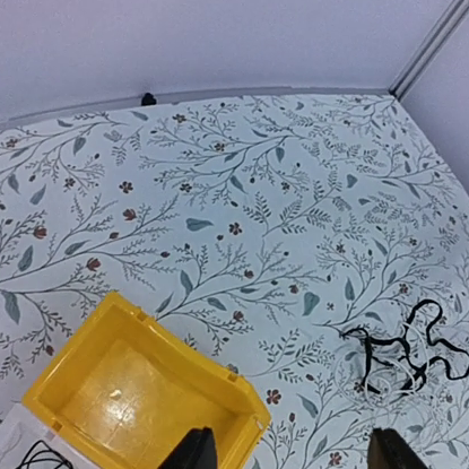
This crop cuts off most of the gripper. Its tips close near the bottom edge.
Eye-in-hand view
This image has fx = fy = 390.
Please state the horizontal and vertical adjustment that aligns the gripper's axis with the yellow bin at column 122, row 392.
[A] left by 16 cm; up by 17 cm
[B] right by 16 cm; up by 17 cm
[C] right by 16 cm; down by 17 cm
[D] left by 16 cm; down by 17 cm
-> D
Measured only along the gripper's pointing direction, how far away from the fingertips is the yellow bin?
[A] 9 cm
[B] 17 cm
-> B
